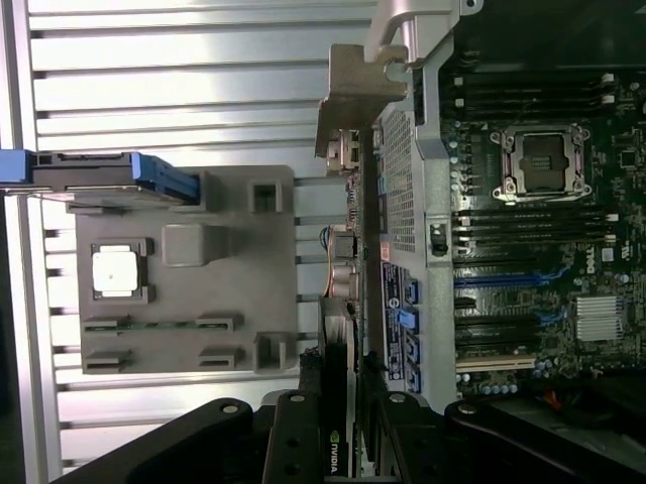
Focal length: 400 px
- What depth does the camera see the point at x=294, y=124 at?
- 404 millimeters.
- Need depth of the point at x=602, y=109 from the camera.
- 393 millimeters.
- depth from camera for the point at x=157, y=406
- 411 millimeters.
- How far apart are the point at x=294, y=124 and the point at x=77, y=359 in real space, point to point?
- 330 millimeters.
